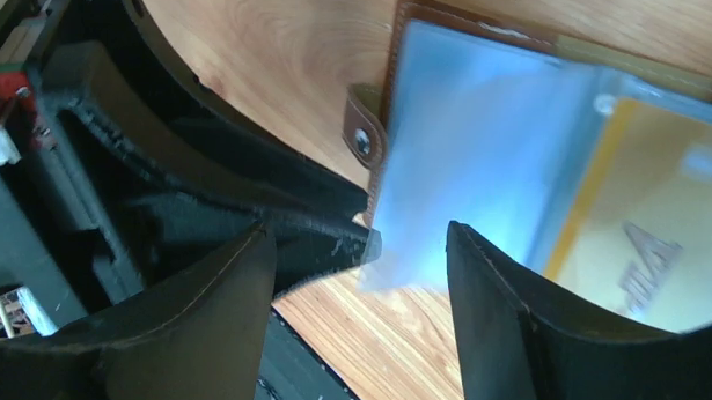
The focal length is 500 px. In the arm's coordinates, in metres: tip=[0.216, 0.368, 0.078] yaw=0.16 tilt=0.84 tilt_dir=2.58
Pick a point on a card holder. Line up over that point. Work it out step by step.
Card holder: pixel (509, 98)
Where the gripper would land: (434, 183)
Gap right in the picture ≈ 0.026 m
Gap up in the picture ≈ 0.035 m
Picture right, in the arm's axes = (cos(yaw), sin(yaw)) = (cos(0.16), sin(0.16)) = (0.987, 0.159)
Picture up, in the arm's axes = (-sin(yaw), cos(yaw)) = (-0.159, 0.987)
Move = gap right · picture right + gap up · picture up = 0.026 · (0.987, 0.159) + 0.035 · (-0.159, 0.987) = (0.020, 0.039) m
Goal = tip + move = (0.216, 0.368) + (0.020, 0.039) = (0.236, 0.407) m
Distance to move = √(0.020² + 0.039²) = 0.044 m
Lined up already (within 0.02 m)? 0.044 ≥ 0.02, so no
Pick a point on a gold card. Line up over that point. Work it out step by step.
Gold card: pixel (703, 206)
Where the gripper would land: (434, 183)
Gap right in the picture ≈ 0.083 m
Gap up in the picture ≈ 0.012 m (measured in the arm's xy plane; from this camera angle, the point appears below the landing spot)
Picture right, in the arm's axes = (cos(yaw), sin(yaw)) = (cos(0.16), sin(0.16)) = (0.987, 0.159)
Picture up, in the arm's axes = (-sin(yaw), cos(yaw)) = (-0.159, 0.987)
Move = gap right · picture right + gap up · picture up = 0.083 · (0.987, 0.159) + 0.012 · (-0.159, 0.987) = (0.080, 0.025) m
Goal = tip + move = (0.216, 0.368) + (0.080, 0.025) = (0.296, 0.393) m
Distance to move = √(0.080² + 0.025²) = 0.084 m
Lined up already (within 0.02 m)? 0.084 ≥ 0.02, so no
